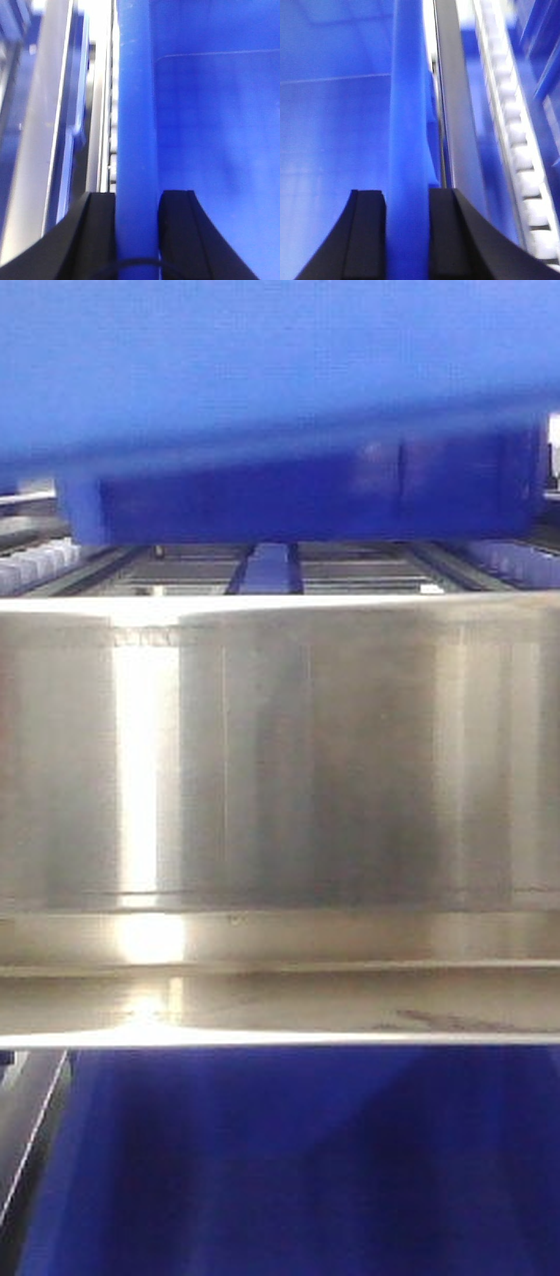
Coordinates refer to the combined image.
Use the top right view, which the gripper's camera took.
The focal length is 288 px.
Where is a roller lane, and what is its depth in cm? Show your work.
Location: (513, 133)
Edge pixels: (499, 143), (534, 134)
Span in the image = √((534 − 499)² + (143 − 134)²) = 36 px
True span ≈ 4.4 cm
Distance = focal length × true span ÷ span in the image = 288 × 4.4 ÷ 36 = 35.2 cm
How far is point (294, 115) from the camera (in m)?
0.324
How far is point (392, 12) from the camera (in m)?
0.255
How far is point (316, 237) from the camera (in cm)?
25.5
